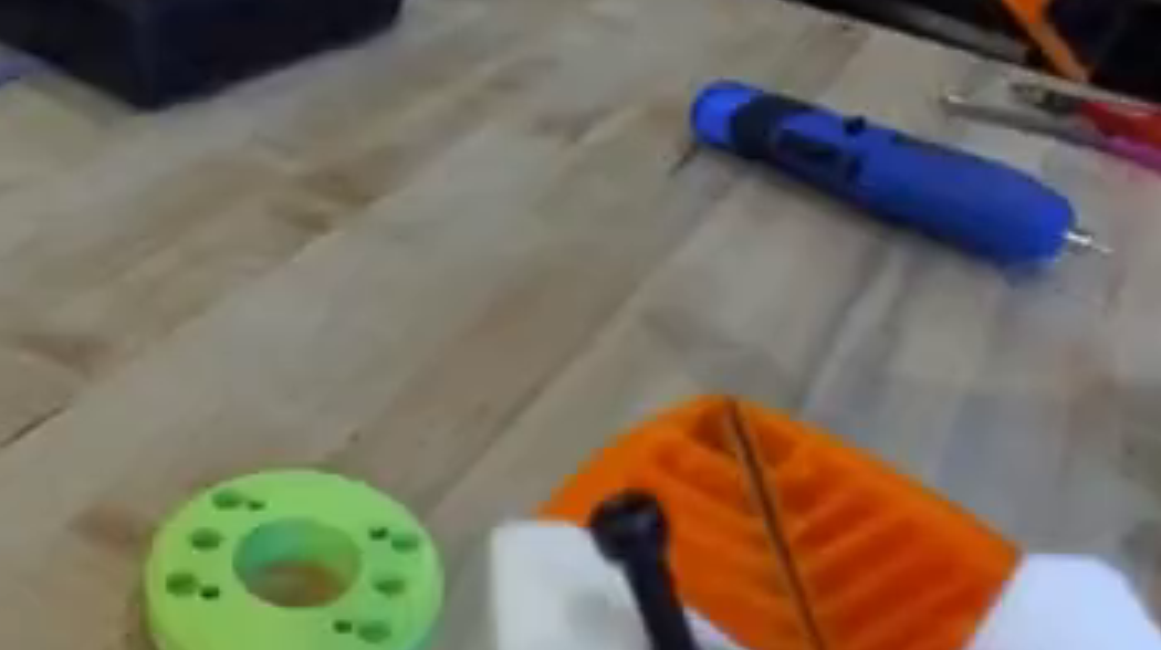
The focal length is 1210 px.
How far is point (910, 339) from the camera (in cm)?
55.5
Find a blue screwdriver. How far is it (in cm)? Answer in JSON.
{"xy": [880, 177], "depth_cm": 63.3}
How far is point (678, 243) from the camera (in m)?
0.603
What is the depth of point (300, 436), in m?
0.443
